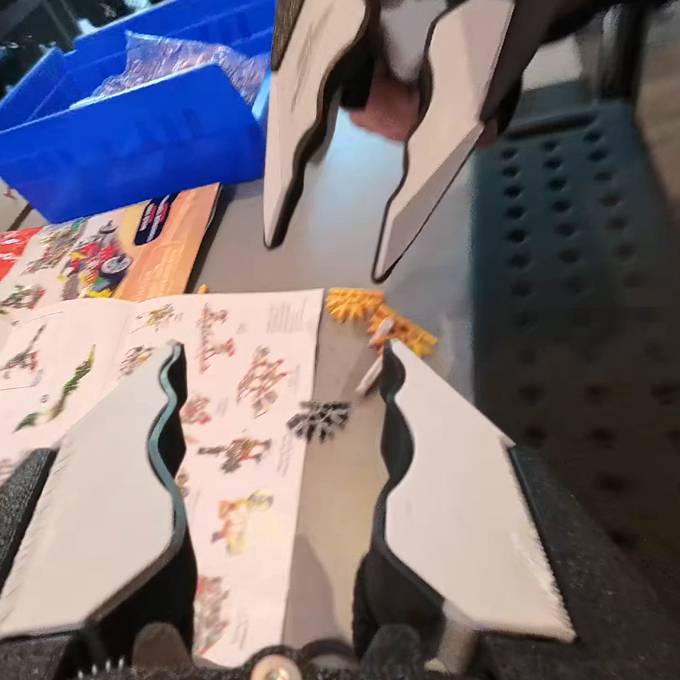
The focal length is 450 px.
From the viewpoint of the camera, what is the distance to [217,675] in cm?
4.6

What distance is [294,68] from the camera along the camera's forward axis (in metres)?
0.189

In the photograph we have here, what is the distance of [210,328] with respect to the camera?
0.308 metres

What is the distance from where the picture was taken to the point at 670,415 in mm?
196

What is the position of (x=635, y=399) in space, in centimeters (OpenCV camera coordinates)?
(12.1, 2.7, 20.4)

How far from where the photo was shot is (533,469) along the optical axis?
0.290 feet

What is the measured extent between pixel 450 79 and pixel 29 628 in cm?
20.1

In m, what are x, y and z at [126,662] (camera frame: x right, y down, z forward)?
(-0.032, 0.048, 0.059)

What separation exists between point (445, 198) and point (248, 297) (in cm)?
16.0

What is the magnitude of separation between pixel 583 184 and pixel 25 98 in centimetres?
55.5

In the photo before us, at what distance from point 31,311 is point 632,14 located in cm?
53.4

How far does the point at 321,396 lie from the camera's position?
10.43 inches

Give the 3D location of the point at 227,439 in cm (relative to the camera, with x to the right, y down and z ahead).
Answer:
(-6.7, 6.0, 25.4)

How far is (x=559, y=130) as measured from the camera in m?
0.346

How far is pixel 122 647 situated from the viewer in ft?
0.188

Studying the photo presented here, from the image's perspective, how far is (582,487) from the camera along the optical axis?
0.185m
